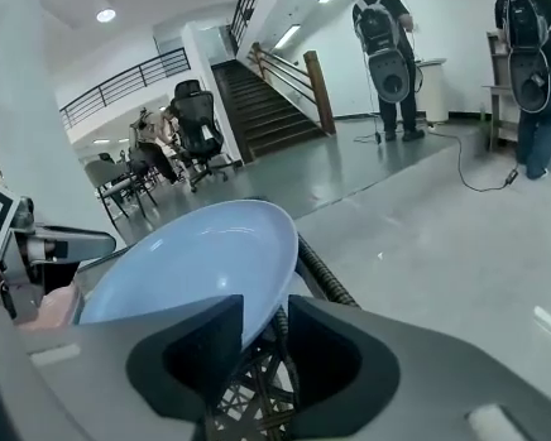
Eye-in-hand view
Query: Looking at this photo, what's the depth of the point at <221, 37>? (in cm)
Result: Roughly 459.3 centimeters from the viewpoint.
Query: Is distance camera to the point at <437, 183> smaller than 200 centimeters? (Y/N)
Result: Y
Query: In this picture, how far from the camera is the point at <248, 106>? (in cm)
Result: Roughly 321.8 centimeters from the viewpoint.
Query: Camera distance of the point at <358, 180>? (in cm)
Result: I'd say 113.7 centimeters.
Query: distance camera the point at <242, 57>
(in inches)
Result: Its depth is about 169.6 inches.
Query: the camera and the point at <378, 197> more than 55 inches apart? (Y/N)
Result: N
